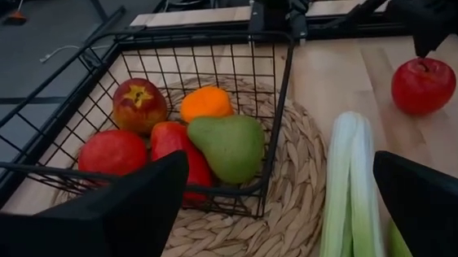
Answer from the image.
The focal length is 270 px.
How much reach is still needed along the approach axis to get level with the red apple?
26.7 cm
How much reach is still needed along the approach axis to get level with the green pear?
16.4 cm
Right or left: which way to slide the gripper toward the red apple?
right
